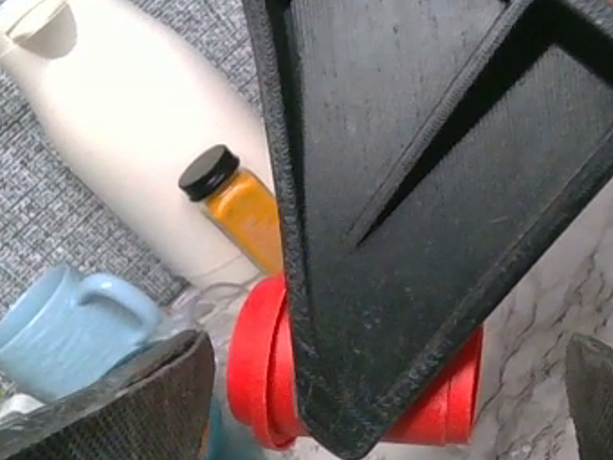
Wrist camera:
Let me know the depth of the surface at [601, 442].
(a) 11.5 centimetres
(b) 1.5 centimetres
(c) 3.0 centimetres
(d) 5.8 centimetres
(a)

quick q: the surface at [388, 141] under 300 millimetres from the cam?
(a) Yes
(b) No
(a)

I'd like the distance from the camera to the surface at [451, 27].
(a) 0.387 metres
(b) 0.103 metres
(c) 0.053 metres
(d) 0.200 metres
(b)

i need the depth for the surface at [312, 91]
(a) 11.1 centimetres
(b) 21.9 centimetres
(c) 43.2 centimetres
(a)

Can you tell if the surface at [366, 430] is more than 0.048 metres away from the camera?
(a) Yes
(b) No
(a)

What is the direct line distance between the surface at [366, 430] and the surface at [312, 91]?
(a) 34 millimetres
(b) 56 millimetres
(b)

